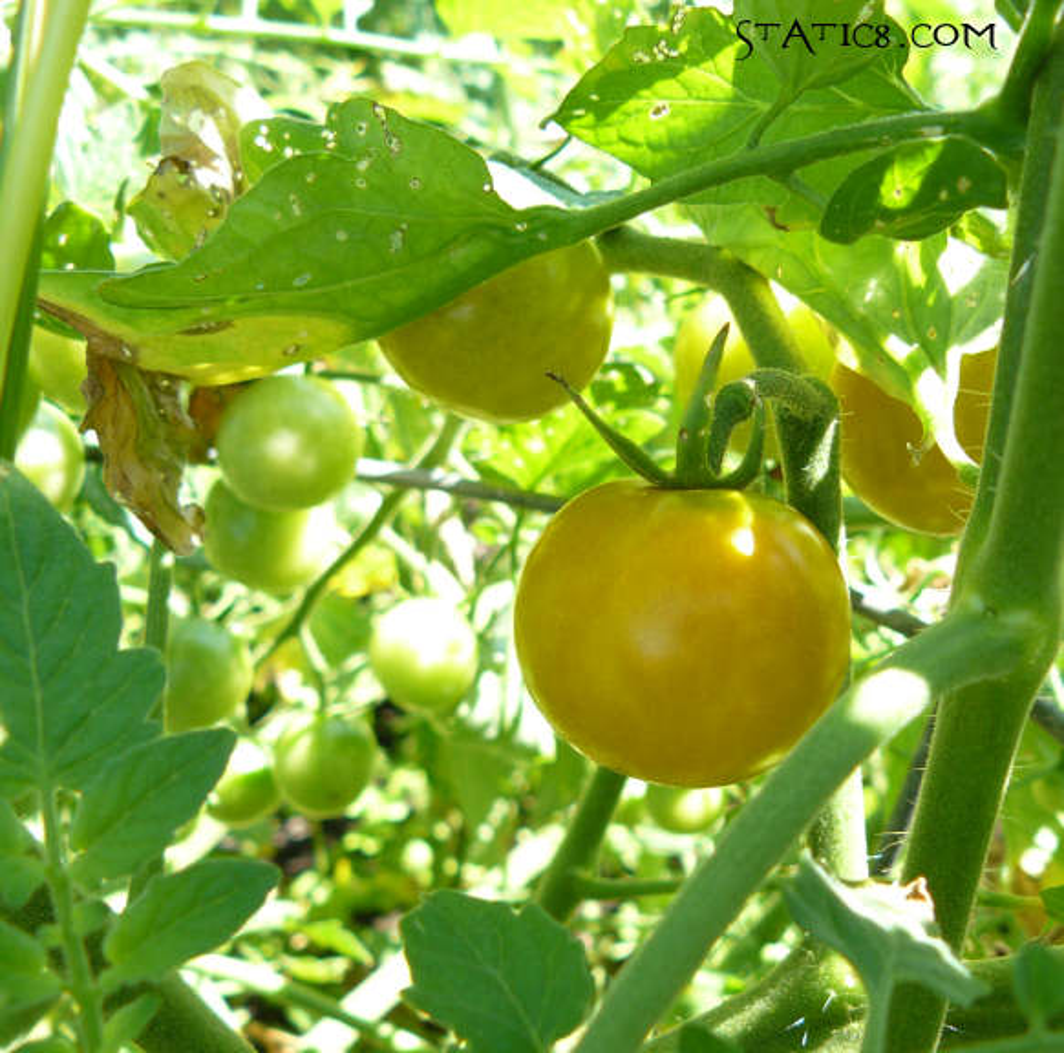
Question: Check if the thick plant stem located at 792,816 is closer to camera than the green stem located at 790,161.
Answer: yep

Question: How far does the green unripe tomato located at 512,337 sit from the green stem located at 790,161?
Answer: Roughly 5.2 centimeters.

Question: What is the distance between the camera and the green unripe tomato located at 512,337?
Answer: I'd say 26.0 centimeters.

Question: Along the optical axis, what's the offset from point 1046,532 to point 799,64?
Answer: Estimated 3.0 centimeters.

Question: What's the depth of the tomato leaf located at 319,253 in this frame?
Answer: The depth is 22.3 centimeters.

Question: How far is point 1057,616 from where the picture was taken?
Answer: It's about 20.1 centimeters away.

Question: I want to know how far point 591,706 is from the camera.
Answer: 23.4 centimeters.

